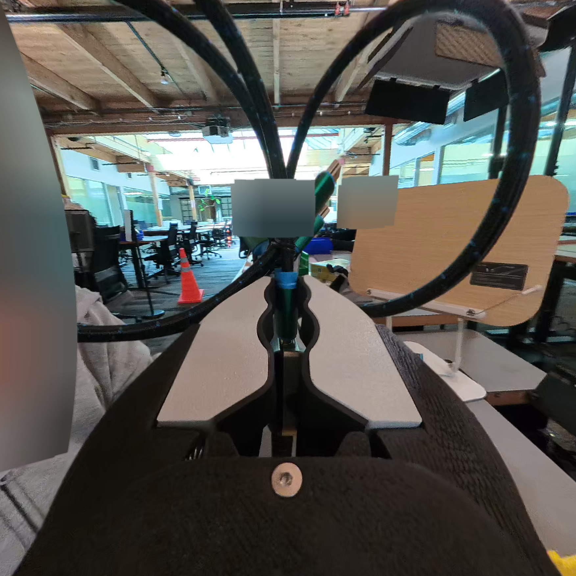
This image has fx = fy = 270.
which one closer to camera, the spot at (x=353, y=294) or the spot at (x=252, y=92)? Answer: spot at (x=252, y=92)
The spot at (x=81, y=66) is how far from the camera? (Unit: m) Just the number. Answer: 4.06
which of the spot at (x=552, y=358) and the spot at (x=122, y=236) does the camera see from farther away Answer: spot at (x=122, y=236)
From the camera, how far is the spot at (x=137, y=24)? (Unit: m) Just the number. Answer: 3.35
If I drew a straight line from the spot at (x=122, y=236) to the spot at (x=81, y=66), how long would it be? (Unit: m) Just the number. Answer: 3.06
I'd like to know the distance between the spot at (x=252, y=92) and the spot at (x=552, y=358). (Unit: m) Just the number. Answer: 2.58
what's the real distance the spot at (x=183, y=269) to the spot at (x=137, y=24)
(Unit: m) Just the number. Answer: 3.03
